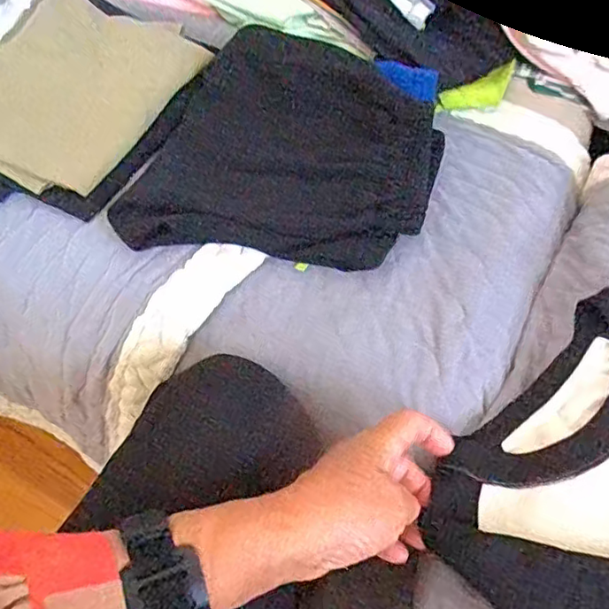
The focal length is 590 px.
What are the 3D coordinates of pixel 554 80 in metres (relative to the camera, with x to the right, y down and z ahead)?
(0.257, -0.230, 0.606)

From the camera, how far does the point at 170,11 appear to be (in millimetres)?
702

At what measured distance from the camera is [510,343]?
0.45m

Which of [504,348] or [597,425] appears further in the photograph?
[504,348]

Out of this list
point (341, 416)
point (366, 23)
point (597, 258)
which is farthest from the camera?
point (366, 23)

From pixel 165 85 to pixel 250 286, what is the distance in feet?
0.75

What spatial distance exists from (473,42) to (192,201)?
1.113 feet

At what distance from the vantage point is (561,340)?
1.460ft

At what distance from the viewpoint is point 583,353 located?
16.44 inches

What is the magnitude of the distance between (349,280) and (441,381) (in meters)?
0.11

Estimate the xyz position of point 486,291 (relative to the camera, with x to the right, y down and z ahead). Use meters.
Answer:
(0.141, -0.010, 0.458)

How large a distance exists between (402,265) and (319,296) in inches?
2.89

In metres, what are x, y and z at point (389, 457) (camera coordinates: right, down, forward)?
(0.049, 0.088, 0.338)

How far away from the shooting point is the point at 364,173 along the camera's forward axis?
487 mm

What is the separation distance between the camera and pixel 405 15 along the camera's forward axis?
0.58 m

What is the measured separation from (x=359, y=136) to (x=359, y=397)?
0.716 ft

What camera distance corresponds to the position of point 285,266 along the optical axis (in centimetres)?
46.9

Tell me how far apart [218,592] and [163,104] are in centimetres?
42.4

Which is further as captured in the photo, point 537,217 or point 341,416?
point 537,217

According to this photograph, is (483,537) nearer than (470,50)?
Yes

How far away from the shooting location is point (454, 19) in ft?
1.91

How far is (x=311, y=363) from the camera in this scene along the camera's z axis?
0.43m

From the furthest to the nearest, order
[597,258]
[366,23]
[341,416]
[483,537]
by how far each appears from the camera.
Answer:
[366,23], [597,258], [341,416], [483,537]
